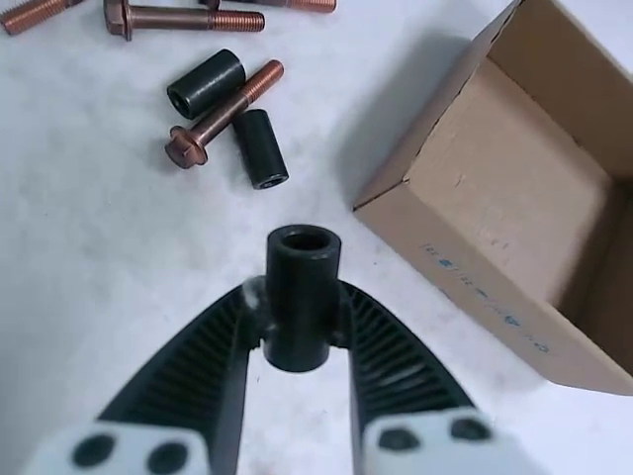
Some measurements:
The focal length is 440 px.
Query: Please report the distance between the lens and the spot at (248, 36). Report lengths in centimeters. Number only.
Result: 23.1
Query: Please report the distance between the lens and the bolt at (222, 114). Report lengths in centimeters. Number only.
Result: 20.2
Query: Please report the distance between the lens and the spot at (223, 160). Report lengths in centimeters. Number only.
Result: 21.0
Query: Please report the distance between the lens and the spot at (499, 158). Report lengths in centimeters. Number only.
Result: 25.7
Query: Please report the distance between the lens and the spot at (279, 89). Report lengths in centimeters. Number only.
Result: 22.9
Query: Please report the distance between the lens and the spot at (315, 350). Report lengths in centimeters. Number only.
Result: 12.3
